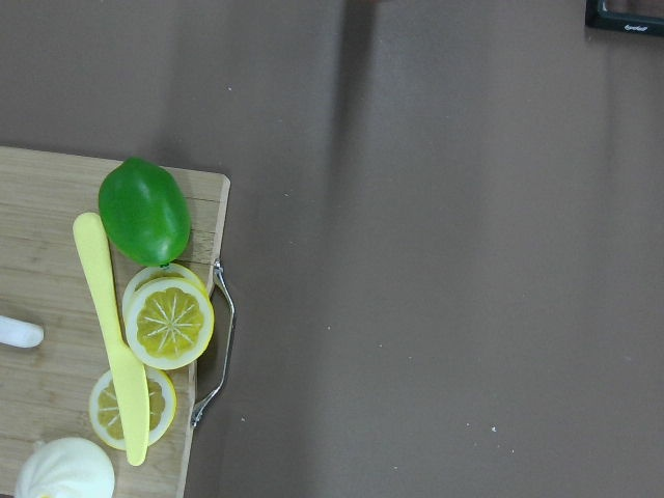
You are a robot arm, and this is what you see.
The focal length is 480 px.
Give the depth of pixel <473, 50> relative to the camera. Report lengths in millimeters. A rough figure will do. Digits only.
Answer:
360
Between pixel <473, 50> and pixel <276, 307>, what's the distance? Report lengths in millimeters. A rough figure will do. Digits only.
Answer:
241
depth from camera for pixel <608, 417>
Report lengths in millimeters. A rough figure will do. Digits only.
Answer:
338
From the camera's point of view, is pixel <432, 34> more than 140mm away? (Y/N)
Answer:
Y
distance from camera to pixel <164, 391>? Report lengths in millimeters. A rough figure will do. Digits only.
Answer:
322
